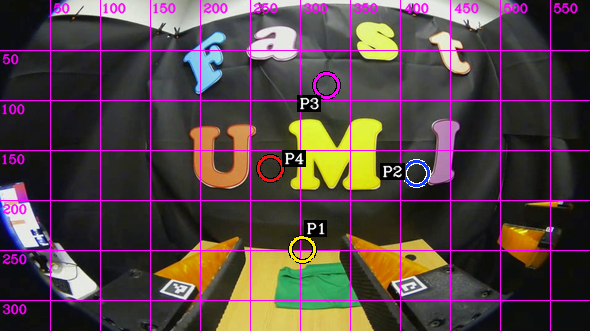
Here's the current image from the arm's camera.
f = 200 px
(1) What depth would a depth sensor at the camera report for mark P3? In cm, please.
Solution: 67.0 cm
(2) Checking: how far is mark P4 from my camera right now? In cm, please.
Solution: 74.1 cm
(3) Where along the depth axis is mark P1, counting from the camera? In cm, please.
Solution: 77.6 cm
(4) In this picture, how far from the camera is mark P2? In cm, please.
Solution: 64.4 cm
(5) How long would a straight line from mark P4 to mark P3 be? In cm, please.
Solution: 41.0 cm
